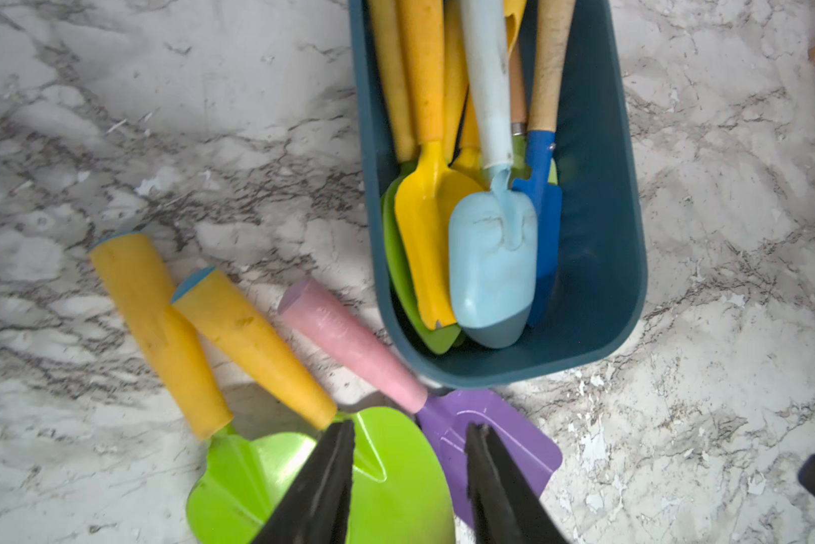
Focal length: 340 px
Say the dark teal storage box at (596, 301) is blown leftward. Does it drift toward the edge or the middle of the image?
the middle

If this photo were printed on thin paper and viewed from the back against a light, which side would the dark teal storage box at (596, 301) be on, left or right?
left

